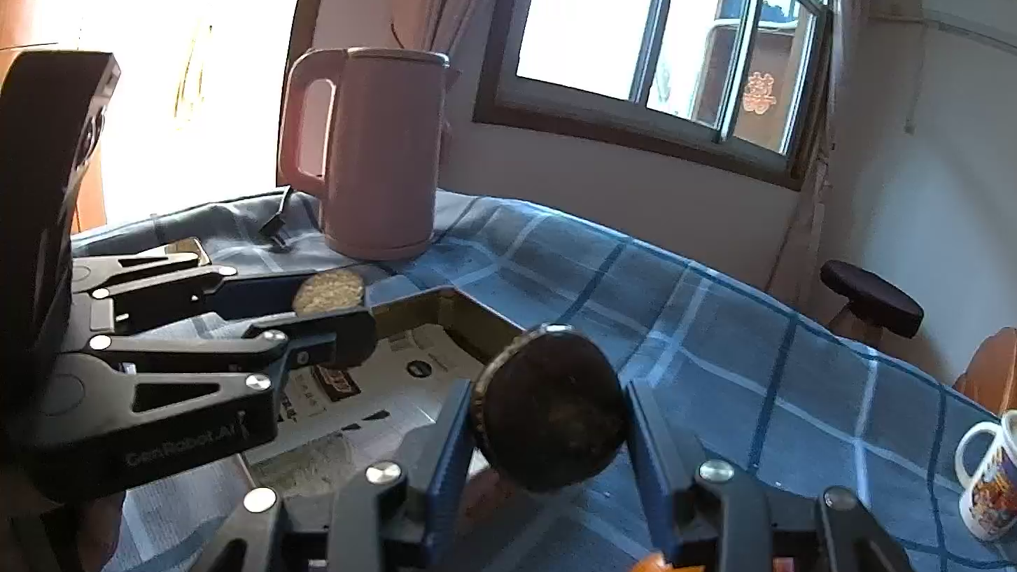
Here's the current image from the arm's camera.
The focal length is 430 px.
**Question:** How wide must the gripper open to fit around the dark round fruit at (550, 410)?
A. 1.5 inches
B. 0.7 inches
**Answer:** A

**Question:** Seen from the camera, which is farther off, the pink jug or the dark round fruit at (550, 410)?
A. the dark round fruit
B. the pink jug
**Answer:** B

